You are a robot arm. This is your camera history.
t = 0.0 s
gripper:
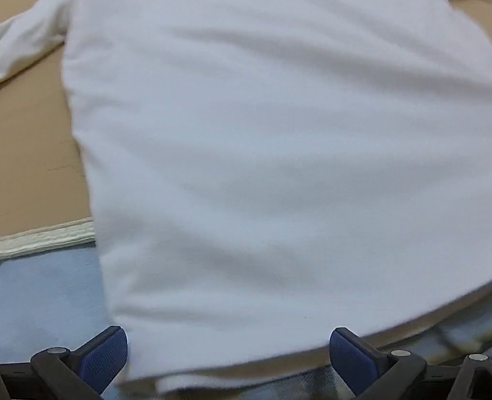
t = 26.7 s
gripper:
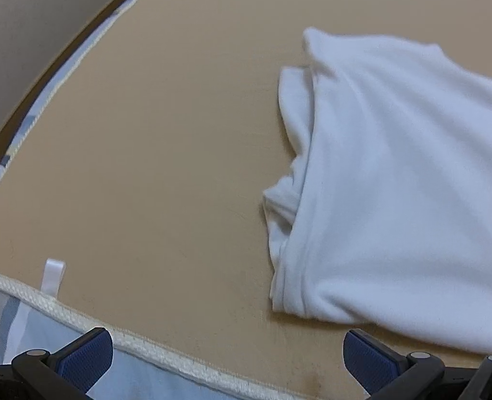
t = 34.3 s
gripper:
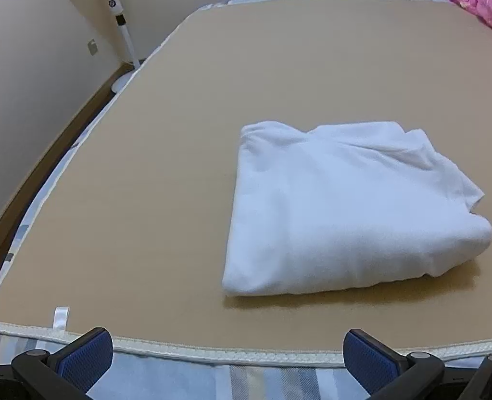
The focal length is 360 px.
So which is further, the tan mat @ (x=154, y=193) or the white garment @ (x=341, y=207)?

the tan mat

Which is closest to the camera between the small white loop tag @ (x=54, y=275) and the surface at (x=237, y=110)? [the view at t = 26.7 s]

the small white loop tag @ (x=54, y=275)

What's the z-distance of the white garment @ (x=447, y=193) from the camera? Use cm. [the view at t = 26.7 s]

about 23.1 cm

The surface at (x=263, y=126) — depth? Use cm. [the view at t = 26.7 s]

about 30.8 cm

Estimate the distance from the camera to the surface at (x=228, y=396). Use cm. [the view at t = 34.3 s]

about 29.4 cm

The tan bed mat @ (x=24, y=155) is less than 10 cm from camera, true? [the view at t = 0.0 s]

no

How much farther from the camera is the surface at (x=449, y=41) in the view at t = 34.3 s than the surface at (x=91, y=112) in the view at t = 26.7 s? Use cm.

50.8 cm

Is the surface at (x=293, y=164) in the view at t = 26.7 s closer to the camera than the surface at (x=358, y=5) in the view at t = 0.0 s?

yes

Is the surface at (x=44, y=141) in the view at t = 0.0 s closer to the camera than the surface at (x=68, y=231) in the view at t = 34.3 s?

yes

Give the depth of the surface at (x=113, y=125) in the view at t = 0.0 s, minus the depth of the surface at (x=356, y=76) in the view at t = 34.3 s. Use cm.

-48.8 cm

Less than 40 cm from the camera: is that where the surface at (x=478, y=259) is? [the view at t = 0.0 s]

yes

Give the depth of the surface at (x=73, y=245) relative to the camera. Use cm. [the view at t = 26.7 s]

about 27.6 cm

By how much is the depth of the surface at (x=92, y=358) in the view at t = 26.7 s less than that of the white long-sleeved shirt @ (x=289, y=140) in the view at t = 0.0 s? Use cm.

11.0 cm

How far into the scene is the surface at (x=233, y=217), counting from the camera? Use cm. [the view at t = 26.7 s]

about 26.7 cm

